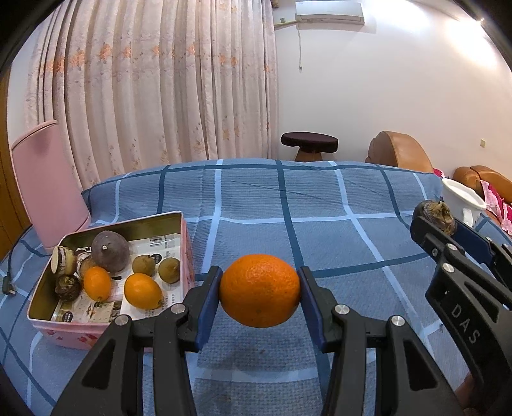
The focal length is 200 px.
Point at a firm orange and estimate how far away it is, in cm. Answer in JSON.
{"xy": [260, 288], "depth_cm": 9.4}
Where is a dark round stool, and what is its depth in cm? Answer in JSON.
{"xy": [312, 143], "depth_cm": 182.6}
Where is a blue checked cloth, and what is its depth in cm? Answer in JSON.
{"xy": [338, 218], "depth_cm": 29.1}
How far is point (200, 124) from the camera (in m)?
1.208
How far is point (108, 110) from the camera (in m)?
0.646
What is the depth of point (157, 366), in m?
0.042
